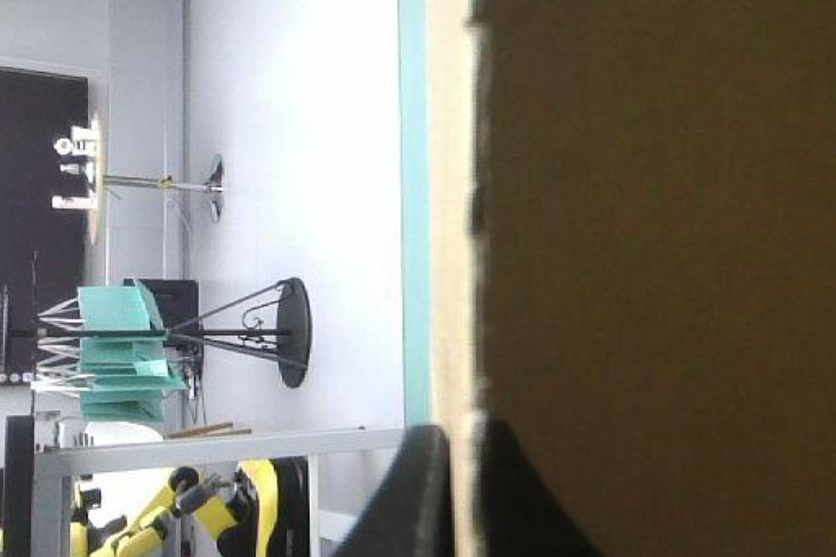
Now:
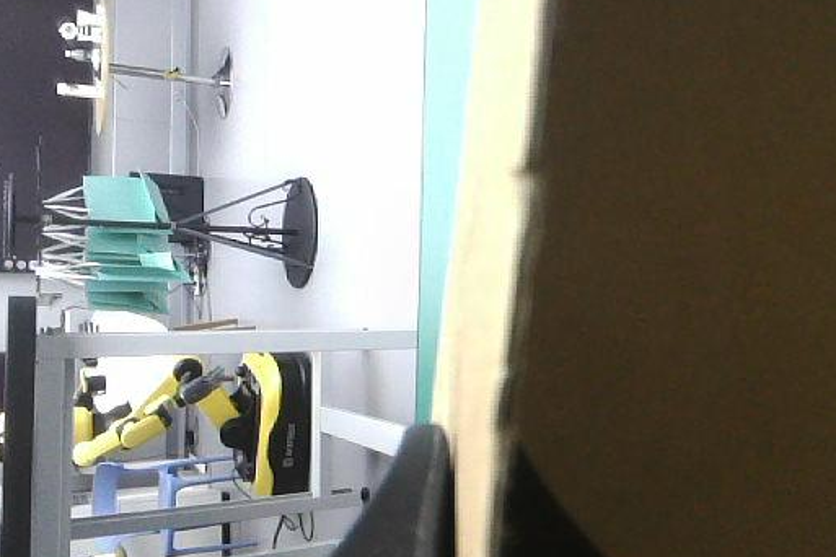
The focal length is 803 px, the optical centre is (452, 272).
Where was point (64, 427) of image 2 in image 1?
[61, 546]
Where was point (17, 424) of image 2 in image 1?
[14, 545]
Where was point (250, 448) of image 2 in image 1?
out of view
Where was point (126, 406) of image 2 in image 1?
[121, 519]
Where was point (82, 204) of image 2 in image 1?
[77, 315]
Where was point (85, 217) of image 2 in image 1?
[80, 328]
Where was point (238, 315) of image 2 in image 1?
[233, 418]
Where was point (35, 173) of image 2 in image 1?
[30, 287]
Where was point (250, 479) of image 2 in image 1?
out of view
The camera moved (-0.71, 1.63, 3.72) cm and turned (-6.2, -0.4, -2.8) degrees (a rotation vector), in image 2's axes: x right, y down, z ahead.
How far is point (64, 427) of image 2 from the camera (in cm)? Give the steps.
In image 1: (61, 546)
Lens distortion: small
With the camera's turn undone = (61, 546) rotated by (6.2, 0.4, 2.8) degrees = (69, 433)
Parallax in y = 433 − 427 = 6 px, too small to triangulate
Depth by eye ≈ 150.3 cm
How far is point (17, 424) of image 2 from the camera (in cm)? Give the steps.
In image 1: (14, 545)
Lens distortion: small
With the camera's turn undone = (14, 545) rotated by (6.2, 0.4, 2.8) degrees = (23, 430)
Parallax in x = 23 − 17 = 6 px, too small to triangulate
Depth by eye ≈ 138.2 cm
